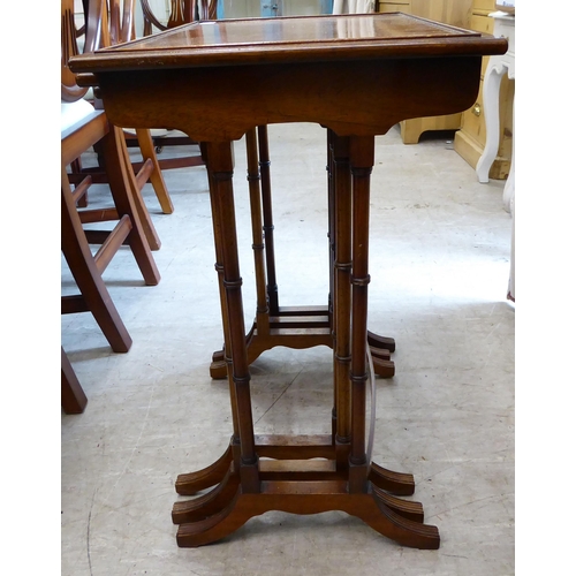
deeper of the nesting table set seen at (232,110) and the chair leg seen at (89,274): the chair leg
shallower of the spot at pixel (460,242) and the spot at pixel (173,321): the spot at pixel (173,321)
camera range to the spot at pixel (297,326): 1.54 metres
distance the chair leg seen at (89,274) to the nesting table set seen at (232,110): 0.66 metres
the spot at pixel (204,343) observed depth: 1.67 metres
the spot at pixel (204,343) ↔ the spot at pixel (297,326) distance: 0.22 metres
